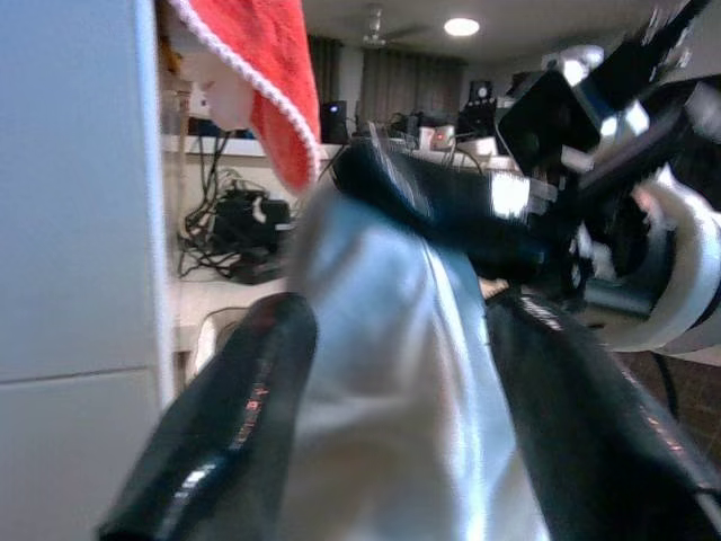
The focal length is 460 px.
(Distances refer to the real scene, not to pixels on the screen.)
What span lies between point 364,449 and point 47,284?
200 millimetres

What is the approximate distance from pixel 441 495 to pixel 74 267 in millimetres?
214

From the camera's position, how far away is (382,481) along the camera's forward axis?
0.107m

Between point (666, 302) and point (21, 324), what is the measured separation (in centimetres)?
28.1

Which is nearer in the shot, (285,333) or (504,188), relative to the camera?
(285,333)

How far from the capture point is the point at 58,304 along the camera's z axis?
232mm

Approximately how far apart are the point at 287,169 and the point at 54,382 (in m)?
0.293

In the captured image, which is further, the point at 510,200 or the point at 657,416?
the point at 510,200

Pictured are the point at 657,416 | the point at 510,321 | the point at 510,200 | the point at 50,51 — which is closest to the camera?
the point at 657,416

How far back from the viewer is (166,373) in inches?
10.52

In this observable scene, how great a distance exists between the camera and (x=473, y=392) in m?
0.117

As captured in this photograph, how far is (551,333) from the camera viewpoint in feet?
0.252

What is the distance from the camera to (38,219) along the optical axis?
0.219 metres

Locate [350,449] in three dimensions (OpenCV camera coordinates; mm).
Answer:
(-3, 43, 110)

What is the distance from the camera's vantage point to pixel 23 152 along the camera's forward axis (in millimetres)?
210

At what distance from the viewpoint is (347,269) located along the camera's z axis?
0.121 meters

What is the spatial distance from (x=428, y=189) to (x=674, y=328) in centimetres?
10.0

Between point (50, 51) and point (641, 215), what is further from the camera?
point (50, 51)

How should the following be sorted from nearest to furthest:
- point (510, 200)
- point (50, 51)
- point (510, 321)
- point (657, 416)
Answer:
point (657, 416)
point (510, 321)
point (510, 200)
point (50, 51)

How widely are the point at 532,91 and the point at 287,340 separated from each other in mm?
140

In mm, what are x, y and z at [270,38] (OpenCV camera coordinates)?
(-76, -188, 371)

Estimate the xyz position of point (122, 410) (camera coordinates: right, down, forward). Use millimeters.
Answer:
(-137, 79, 258)

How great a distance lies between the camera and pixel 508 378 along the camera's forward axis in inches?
3.54
